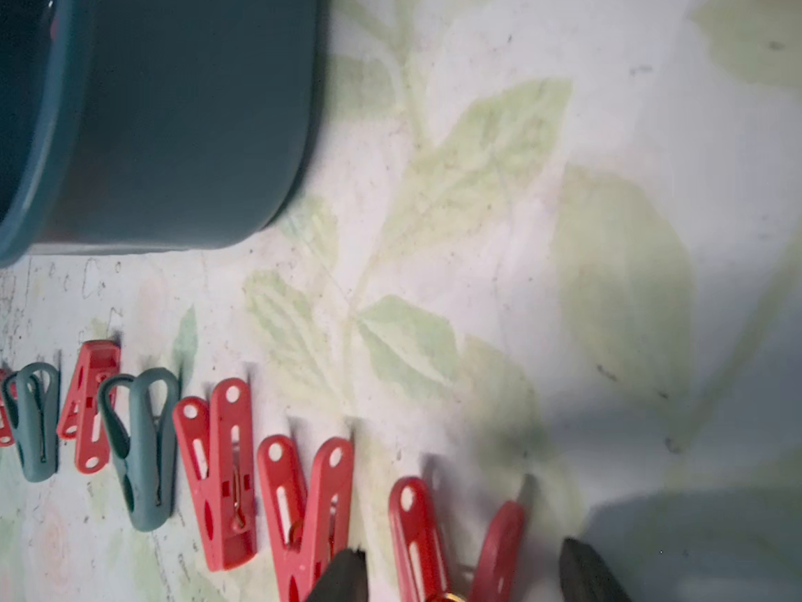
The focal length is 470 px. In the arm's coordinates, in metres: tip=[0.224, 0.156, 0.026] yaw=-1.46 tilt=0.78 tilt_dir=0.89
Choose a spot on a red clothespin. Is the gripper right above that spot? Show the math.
Red clothespin: at (302, 550)
Going straight down, the gripper lands at: (475, 550)
Offset right in the picture ≈ -0.051 m
Offset up in the picture ≈ -0.011 m
Picture right, in the arm's axes = (cos(yaw), sin(yaw)) = (cos(-1.46), sin(-1.46)) = (0.111, -0.994)
Picture up, in the arm's axes = (-sin(yaw), cos(yaw)) = (0.994, 0.111)
Move = offset right × picture right + offset up × picture up = -0.051 × (0.111, -0.994) + (-0.011) × (0.994, 0.111) = (-0.017, 0.049) m
Goal = tip + move = (0.224, 0.156) + (-0.017, 0.049) = (0.207, 0.205) m
Length of the move = √((-0.017)² + 0.049²) = 0.052 m
Lined up (within 0.02 m)? 0.052 ≥ 0.02, so no
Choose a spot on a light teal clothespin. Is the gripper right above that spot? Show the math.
Light teal clothespin: at (144, 451)
Going straight down, the gripper lands at: (475, 550)
Offset right in the picture ≈ -0.141 m
Offset up in the picture ≈ 0.001 m
Picture right, in the arm's axes = (cos(yaw), sin(yaw)) = (cos(-1.46), sin(-1.46)) = (0.111, -0.994)
Picture up, in the arm's axes = (-sin(yaw), cos(yaw)) = (0.994, 0.111)
Move = offset right × picture right + offset up × picture up = -0.141 × (0.111, -0.994) + 0.001 × (0.994, 0.111) = (-0.015, 0.140) m
Goal = tip + move = (0.224, 0.156) + (-0.015, 0.140) = (0.209, 0.296) m
Length of the move = √((-0.015)² + 0.140²) = 0.141 m
Lined up (within 0.02 m)? 0.141 ≥ 0.02, so no
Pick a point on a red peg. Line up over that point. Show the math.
Red peg: at (214, 431)
Going straight down, the gripper lands at: (475, 550)
Offset right in the picture ≈ -0.094 m
Offset up in the picture ≈ 0.012 m
Picture right, in the arm's axes = (cos(yaw), sin(yaw)) = (cos(-1.46), sin(-1.46)) = (0.111, -0.994)
Picture up, in the arm's axes = (-sin(yaw), cos(yaw)) = (0.994, 0.111)
Move = offset right × picture right + offset up × picture up = -0.094 × (0.111, -0.994) + 0.012 × (0.994, 0.111) = (0.001, 0.095) m
Goal = tip + move = (0.224, 0.156) + (0.001, 0.095) = (0.225, 0.251) m
Length of the move = √(0.001² + 0.095²) = 0.095 m
Lined up to begin with (within 0.02 m)? 0.095 ≥ 0.02, so no
